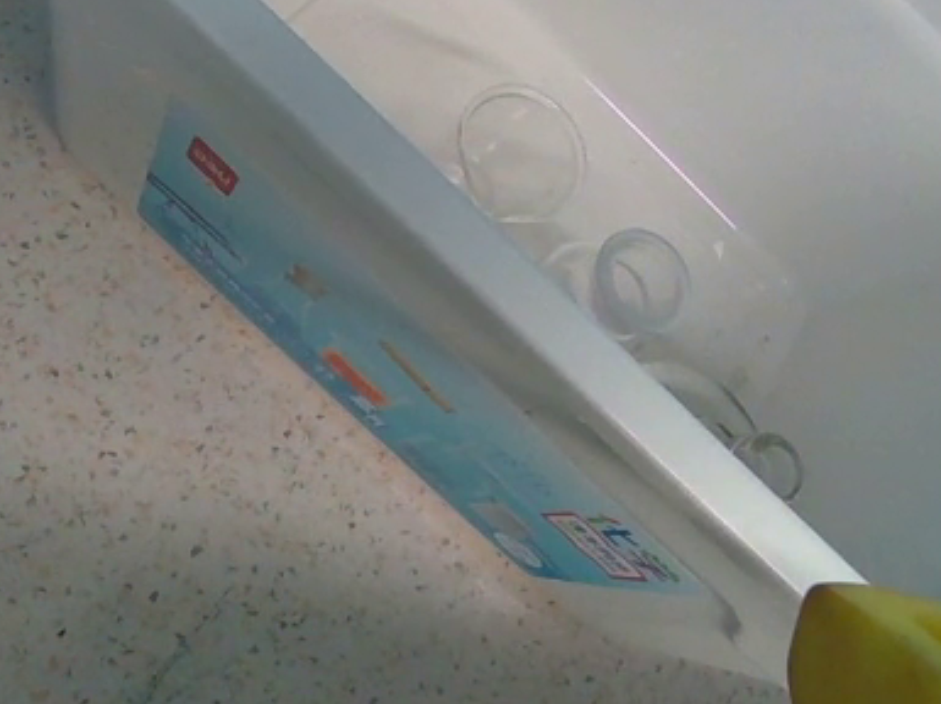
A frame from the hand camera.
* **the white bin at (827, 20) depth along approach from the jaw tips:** 11 in.
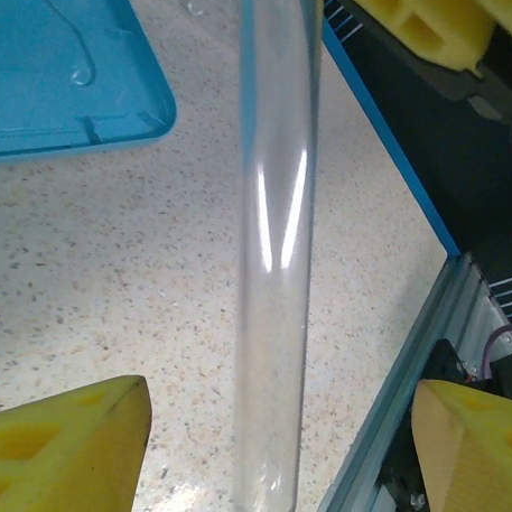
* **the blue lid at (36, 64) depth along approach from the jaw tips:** 8 in.
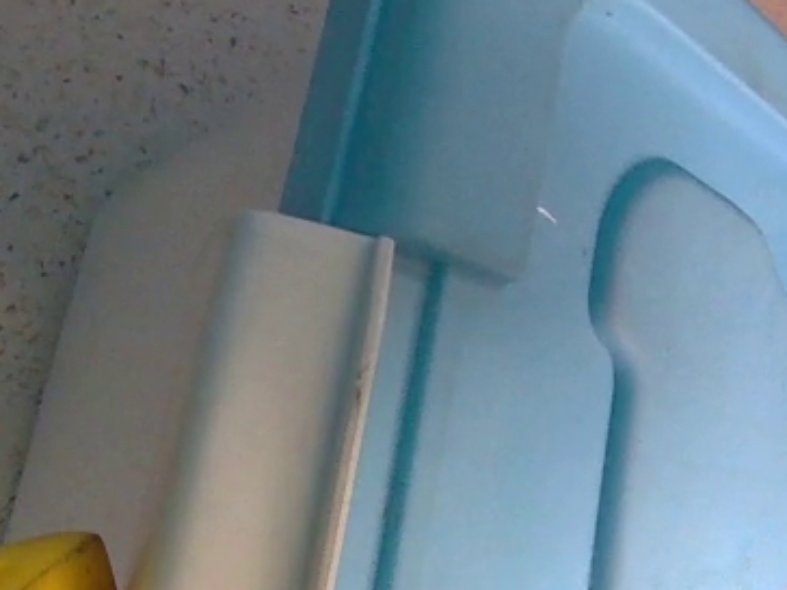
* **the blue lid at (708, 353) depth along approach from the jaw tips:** 2 in.
